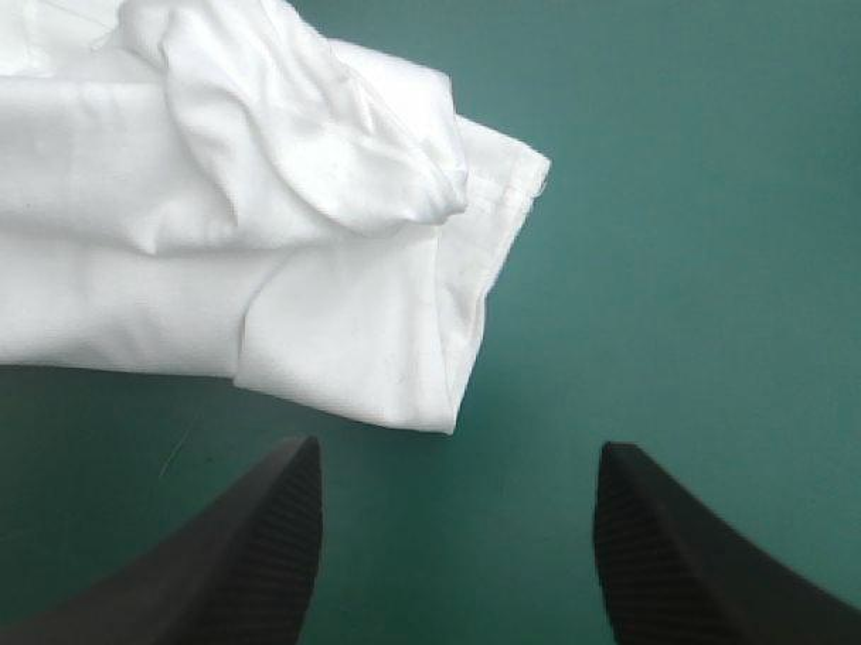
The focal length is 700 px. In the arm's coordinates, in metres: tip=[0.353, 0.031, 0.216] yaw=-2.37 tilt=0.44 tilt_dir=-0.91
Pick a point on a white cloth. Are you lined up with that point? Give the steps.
White cloth: at (306, 269)
Spot straight below the gripper: (433, 423)
Error right in the image: about -0.047 m
Error up in the image: about 0.054 m
Image right, in the arm's axes = (cos(yaw), sin(yaw)) = (cos(-2.37), sin(-2.37)) = (-0.717, -0.697)
Image up, in the arm's axes = (-sin(yaw), cos(yaw)) = (0.697, -0.717)
Move = error right * image right + error up * image up = -0.047 * (-0.717, -0.697) + 0.054 * (0.697, -0.717) = (0.071, -0.006) m
Target = tip + move = (0.353, 0.031) + (0.071, -0.006) = (0.424, 0.025) m
Distance to move = sqrt(0.071^2 + (-0.006)^2) = 0.071 m
Lined up (within 0.02 m)? 0.071 >= 0.02, so no
